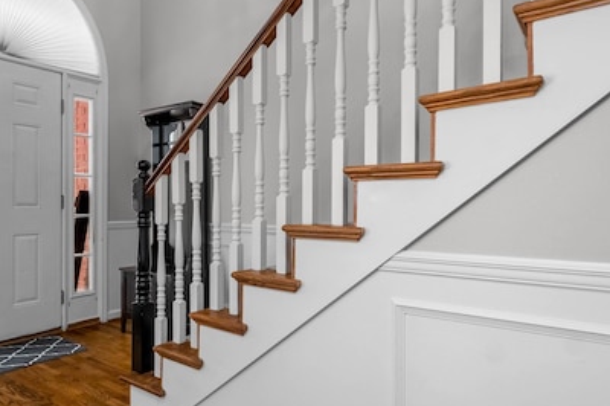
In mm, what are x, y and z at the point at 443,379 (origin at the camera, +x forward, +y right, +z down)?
(1441, 383, 505)

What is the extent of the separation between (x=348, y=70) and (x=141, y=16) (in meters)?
2.20

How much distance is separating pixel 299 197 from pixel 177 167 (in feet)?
3.86

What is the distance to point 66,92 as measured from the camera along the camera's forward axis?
3.33 meters

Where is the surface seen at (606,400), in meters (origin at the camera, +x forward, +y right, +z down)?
(1.27, 0.71, 0.47)

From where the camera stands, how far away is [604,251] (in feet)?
4.13

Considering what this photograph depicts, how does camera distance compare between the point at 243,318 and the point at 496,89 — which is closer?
the point at 496,89

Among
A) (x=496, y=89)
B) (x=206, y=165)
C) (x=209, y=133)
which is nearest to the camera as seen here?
(x=496, y=89)

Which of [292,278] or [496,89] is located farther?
[292,278]

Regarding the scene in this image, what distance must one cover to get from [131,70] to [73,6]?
2.21ft

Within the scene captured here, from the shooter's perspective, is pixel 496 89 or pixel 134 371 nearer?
pixel 496 89

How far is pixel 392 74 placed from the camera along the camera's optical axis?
268cm

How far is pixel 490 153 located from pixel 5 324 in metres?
3.19

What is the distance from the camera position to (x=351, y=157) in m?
2.85

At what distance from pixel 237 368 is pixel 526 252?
1.08 meters

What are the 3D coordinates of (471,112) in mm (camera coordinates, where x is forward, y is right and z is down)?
(1379, 448, -252)

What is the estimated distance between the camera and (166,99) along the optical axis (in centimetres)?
374

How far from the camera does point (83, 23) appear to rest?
11.3ft

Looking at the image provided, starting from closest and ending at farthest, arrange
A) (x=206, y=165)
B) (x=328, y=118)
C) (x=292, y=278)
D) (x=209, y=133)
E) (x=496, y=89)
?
(x=496, y=89)
(x=292, y=278)
(x=209, y=133)
(x=328, y=118)
(x=206, y=165)

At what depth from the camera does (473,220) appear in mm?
1395

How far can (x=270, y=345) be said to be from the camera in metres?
1.71

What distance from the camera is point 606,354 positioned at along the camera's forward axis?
4.15ft

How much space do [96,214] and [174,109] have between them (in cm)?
122
